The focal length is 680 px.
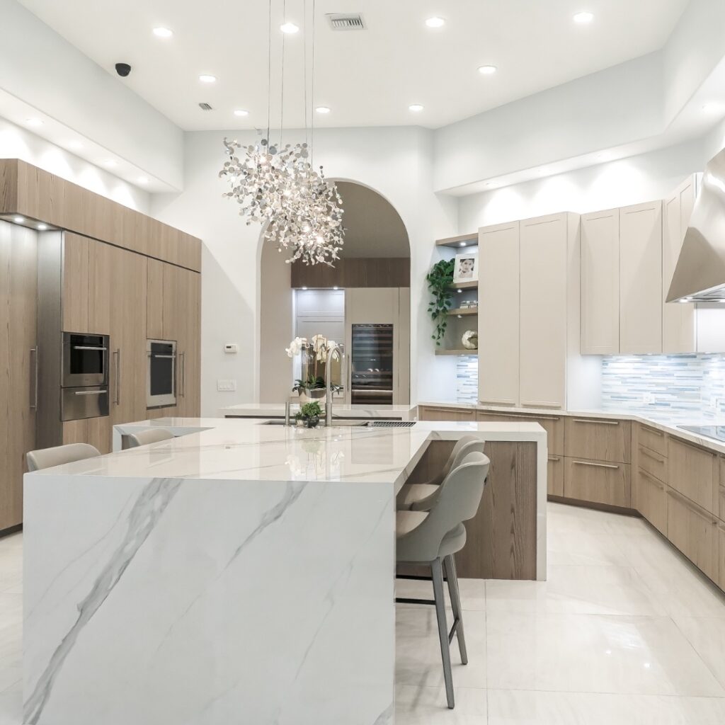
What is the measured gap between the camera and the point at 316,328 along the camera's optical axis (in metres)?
9.65

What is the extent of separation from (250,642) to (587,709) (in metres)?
1.17

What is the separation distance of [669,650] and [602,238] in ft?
12.2

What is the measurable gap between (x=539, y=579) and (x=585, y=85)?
4.14 meters

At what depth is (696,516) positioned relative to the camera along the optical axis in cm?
378

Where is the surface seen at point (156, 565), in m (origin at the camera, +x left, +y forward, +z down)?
(0.63, 2.08, 0.62)

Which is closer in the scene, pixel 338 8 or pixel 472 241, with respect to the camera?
pixel 338 8

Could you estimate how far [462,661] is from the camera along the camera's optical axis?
8.58ft

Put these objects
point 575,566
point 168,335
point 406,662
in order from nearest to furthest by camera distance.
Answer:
point 406,662, point 575,566, point 168,335

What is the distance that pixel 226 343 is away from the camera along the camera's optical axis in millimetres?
7012

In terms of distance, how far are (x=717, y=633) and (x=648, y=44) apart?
4.19 meters

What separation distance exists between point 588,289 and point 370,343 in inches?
144

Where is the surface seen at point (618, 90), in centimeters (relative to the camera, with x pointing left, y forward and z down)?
(-205, 544, -217)

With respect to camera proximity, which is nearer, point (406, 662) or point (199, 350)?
point (406, 662)

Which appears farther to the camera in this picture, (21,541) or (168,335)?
(168,335)

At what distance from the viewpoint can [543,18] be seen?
472 centimetres

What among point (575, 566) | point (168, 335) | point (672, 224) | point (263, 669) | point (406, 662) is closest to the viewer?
point (263, 669)

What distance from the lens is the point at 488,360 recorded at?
638 cm

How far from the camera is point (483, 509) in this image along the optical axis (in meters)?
3.71

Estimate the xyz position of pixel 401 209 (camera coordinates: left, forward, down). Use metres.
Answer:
(-0.39, 6.80, -1.53)

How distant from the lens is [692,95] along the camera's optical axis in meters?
4.40

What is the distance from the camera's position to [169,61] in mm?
5430

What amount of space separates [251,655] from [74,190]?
3937 millimetres
